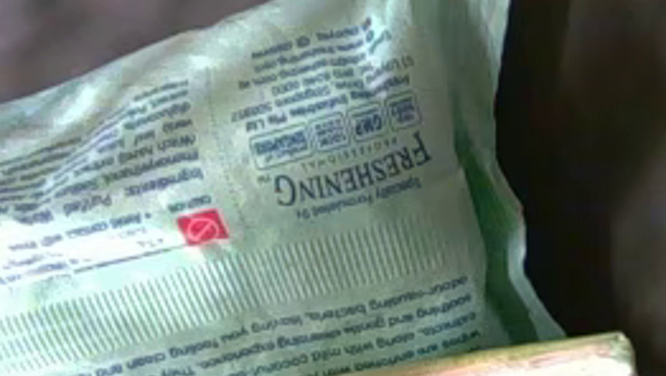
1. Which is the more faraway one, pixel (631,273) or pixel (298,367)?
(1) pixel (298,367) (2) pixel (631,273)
(2) pixel (631,273)
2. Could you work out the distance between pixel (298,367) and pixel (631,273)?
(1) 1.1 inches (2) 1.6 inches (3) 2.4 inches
(3) 2.4 inches
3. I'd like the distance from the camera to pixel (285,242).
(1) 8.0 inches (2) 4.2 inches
(2) 4.2 inches
